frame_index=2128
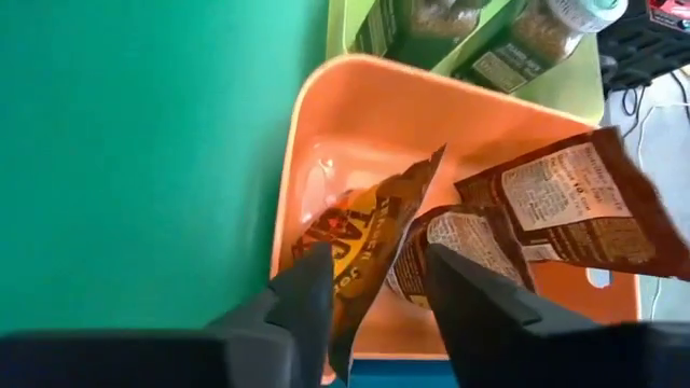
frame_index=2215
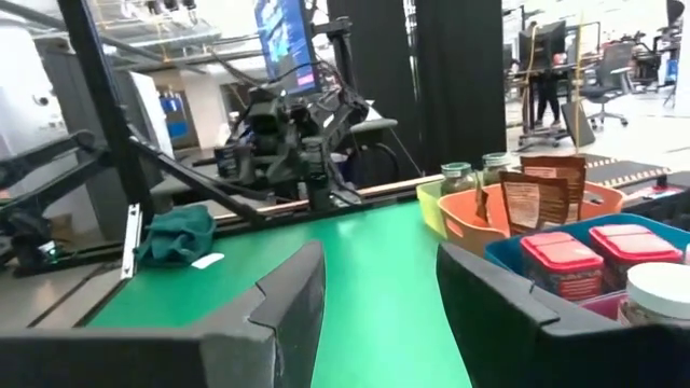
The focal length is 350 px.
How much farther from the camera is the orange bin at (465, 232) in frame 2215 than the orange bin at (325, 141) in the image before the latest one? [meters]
0.193 meters

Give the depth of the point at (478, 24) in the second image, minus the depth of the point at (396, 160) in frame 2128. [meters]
1.998 meters

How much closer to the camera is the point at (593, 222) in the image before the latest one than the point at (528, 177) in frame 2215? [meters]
0.260 meters

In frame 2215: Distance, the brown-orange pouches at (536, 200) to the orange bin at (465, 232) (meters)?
roughly 0.104 meters

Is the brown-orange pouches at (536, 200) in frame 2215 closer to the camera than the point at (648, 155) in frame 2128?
yes

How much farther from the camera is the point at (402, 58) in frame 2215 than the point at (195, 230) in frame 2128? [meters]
2.147 meters

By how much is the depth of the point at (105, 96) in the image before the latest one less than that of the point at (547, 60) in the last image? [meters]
4.289 meters

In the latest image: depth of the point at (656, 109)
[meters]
roughly 5.100 meters

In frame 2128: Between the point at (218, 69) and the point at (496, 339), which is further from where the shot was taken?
the point at (218, 69)

